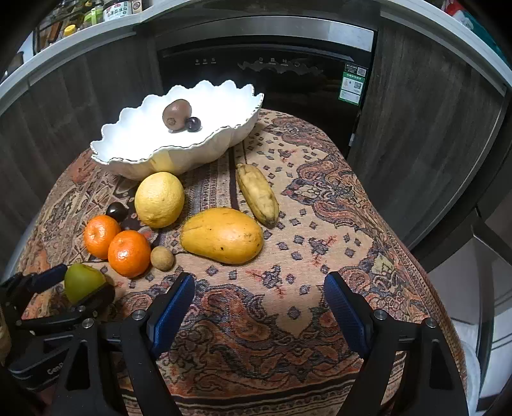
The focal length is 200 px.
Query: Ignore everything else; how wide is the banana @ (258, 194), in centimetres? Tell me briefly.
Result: For the banana @ (258, 194), the width is 2.8 cm.
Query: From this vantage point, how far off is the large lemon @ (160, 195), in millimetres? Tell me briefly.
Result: The range from the camera to the large lemon @ (160, 195) is 167 mm.
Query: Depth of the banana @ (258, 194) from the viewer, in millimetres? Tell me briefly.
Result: The banana @ (258, 194) is at a depth of 193 mm.
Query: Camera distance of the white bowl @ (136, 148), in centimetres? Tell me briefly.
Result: In camera coordinates, the white bowl @ (136, 148) has a depth of 28.9 cm.
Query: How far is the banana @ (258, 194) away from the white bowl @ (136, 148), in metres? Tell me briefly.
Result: As the crow flies, the banana @ (258, 194) to the white bowl @ (136, 148) is 0.262 m.
